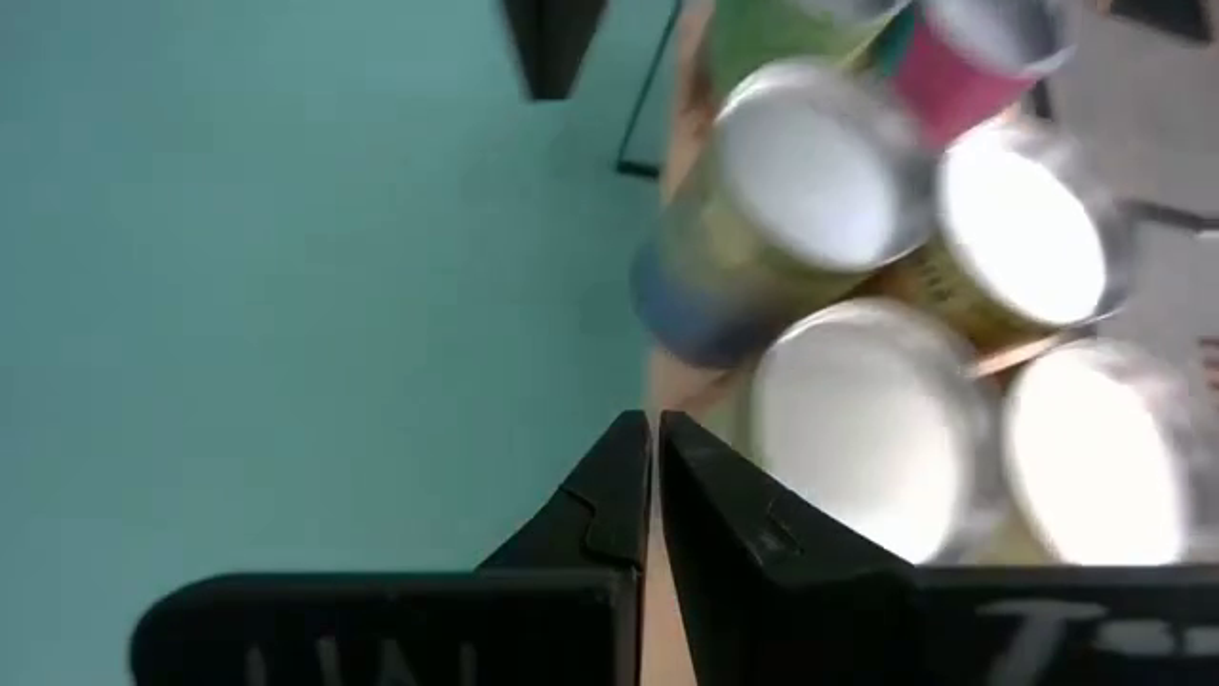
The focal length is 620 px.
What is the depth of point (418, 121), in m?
0.431
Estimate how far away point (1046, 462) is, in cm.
15.7
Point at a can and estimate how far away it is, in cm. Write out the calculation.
Pixel: (869, 429)
Edge pixels: (770, 348), (1002, 491)
Size in pixels = sqrt((1002 - 770)^2 + (491 - 348)^2) = 273 px
Real size ≈ 6.8 cm
Distance = focal length * real size / size in pixels = 620 * 6.8 / 273 = 15.4 cm
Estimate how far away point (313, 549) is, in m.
0.330
